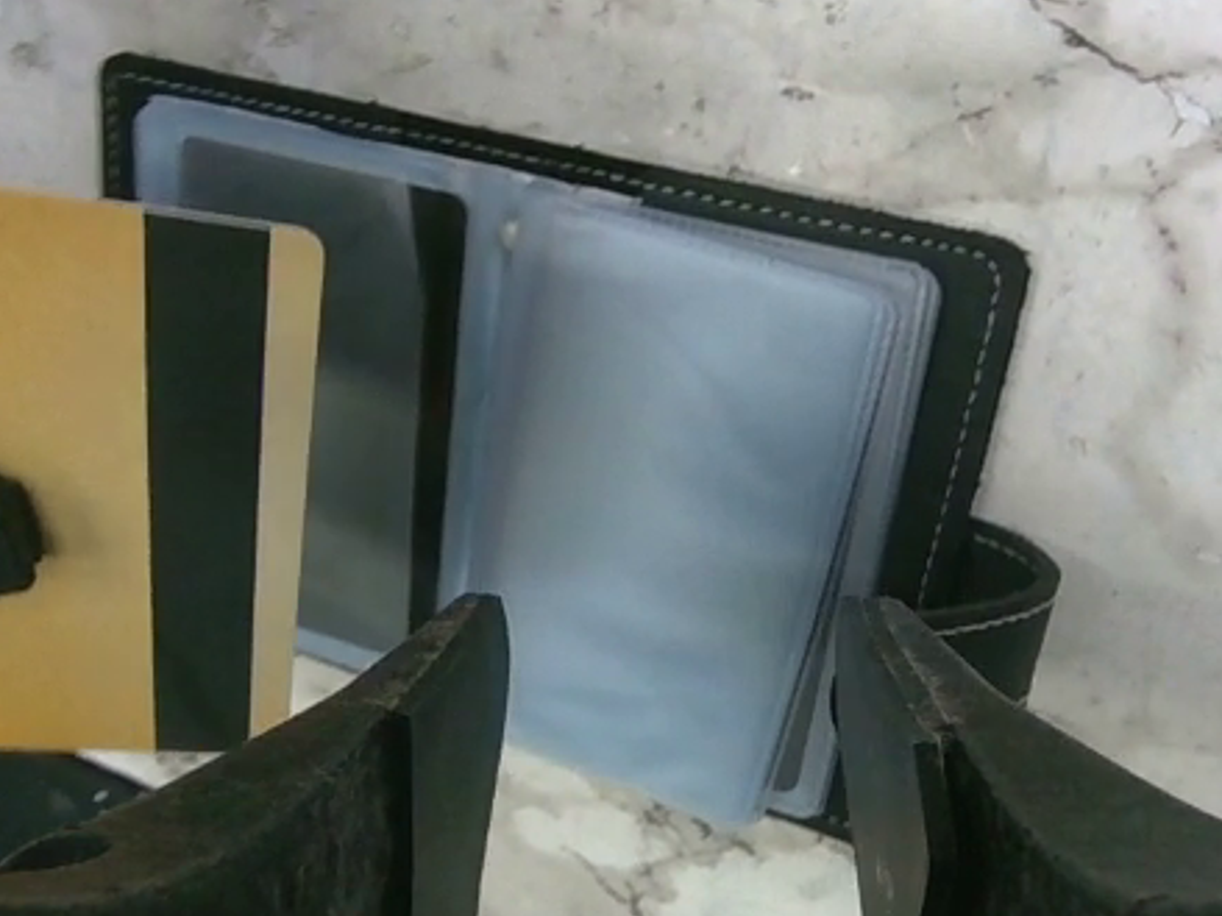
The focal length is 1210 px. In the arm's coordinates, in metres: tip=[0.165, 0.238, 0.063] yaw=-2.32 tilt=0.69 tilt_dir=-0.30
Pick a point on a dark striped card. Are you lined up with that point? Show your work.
Dark striped card: at (76, 338)
Going straight down, the gripper lands at: (768, 530)
Error right in the image ≈ -0.061 m
Error up in the image ≈ 0.036 m
Image right, in the arm's axes = (cos(yaw), sin(yaw)) = (cos(-2.32), sin(-2.32)) = (-0.681, -0.732)
Image up, in the arm's axes = (-sin(yaw), cos(yaw)) = (0.732, -0.681)
Move = error right × image right + error up × image up = -0.061 × (-0.681, -0.732) + 0.036 × (0.732, -0.681) = (0.068, 0.020) m
New position = tip + move = (0.165, 0.238) + (0.068, 0.020) = (0.233, 0.258) m
Distance to move = √(0.068² + 0.020²) = 0.071 m
Lined up (within 0.02 m)? 0.071 ≥ 0.02, so no
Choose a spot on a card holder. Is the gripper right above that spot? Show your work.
Card holder: at (594, 522)
Going straight down, the gripper lands at: (768, 530)
Error right in the image ≈ -0.029 m
Error up in the image ≈ -0.001 m
Image right, in the arm's axes = (cos(yaw), sin(yaw)) = (cos(-2.32), sin(-2.32)) = (-0.681, -0.732)
Image up, in the arm's axes = (-sin(yaw), cos(yaw)) = (0.732, -0.681)
Move = error right × image right + error up × image up = -0.029 × (-0.681, -0.732) + (-0.001) × (0.732, -0.681) = (0.019, 0.022) m
New position = tip + move = (0.165, 0.238) + (0.019, 0.022) = (0.184, 0.260) m
Distance to move = √(0.019² + 0.022²) = 0.029 m
Lined up (within 0.02 m)? 0.029 ≥ 0.02, so no
